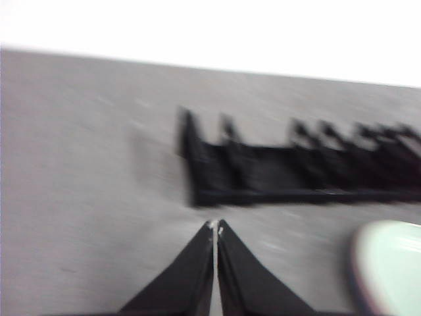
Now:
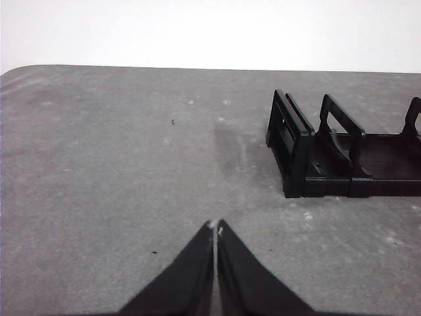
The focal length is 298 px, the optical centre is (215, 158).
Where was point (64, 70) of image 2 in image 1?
out of view
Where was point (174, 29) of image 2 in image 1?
[91, 18]
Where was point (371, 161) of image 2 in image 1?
[261, 171]
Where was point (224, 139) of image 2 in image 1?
[138, 147]
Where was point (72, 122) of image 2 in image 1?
out of view
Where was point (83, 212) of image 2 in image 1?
out of view
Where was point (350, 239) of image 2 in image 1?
hidden
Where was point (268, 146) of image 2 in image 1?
[178, 155]
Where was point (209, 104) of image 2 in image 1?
[126, 105]
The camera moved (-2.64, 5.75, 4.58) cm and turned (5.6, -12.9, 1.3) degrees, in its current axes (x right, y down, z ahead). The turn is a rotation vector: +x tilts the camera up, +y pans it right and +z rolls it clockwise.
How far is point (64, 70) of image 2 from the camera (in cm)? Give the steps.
In image 1: out of view, so can't triangulate
Depth ≈ 64.6 cm
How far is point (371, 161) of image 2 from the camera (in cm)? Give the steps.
In image 1: (261, 171)
Lens distortion: small
Corrected for the turn = (261, 171) rotated by (-5.6, 12.9, -1.3) degrees = (335, 200)
Disparity in y = 200 - 161 = 39 px
Pixels from centre = 200 - 158 = 42 px
Depth = (focal length × move down - pixels from centre × move ahead) / disparity = (298 × 5.75 - 42 × 4.58) / 39 = (1713.5 - 192.36) / 39 = 1521.14 / 39 = 39.0 cm
